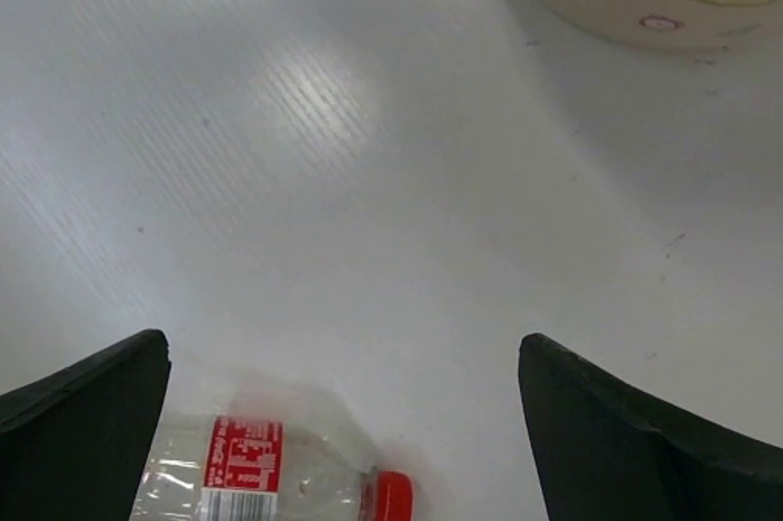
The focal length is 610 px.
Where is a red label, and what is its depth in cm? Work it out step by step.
Location: (237, 512)
Endpoints: (202, 485), (276, 492)
Size in pixels = √((276 - 202)² + (492 - 485)²) = 74 px
True size ≈ 3.1 cm
Depth = focal length · true size / size in pixels = 610 · 3.1 / 74 = 25.6 cm
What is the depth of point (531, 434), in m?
0.138
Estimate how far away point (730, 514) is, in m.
0.062
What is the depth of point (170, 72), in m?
0.297
